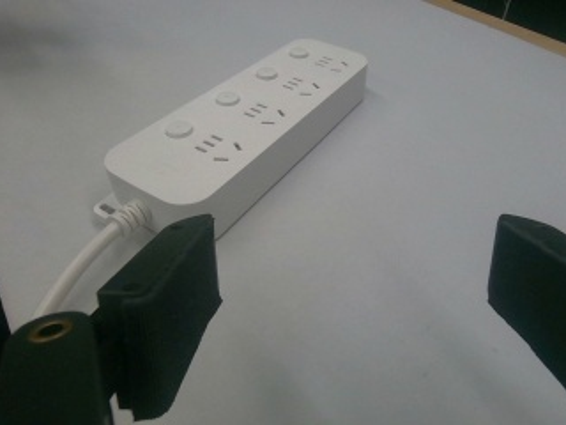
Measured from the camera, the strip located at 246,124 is 22.8 centimeters away.
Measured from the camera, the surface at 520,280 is 8.3 centimeters away.
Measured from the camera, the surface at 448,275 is 19.3 centimeters away.
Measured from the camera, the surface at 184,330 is 7.8 centimeters away.
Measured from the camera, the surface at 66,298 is 18.3 centimeters away.
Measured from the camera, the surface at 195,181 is 19.3 centimeters away.
